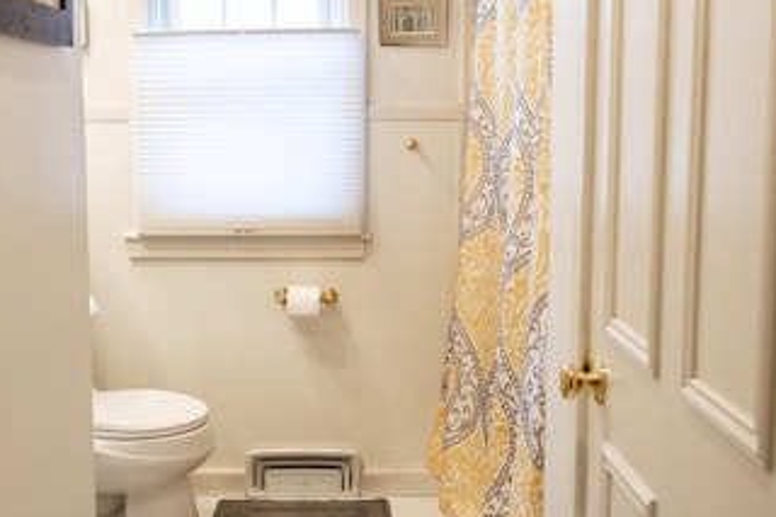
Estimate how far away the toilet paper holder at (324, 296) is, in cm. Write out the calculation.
Endpoints: (274, 295), (339, 295)
Real span ≈ 22.7 cm
Span in the image = 339 - 274 = 65 px
Focal length ≈ 820 px
Distance from the camera = focal length * real span / span in the image = 820 * 22.7 / 65 = 286.4 cm
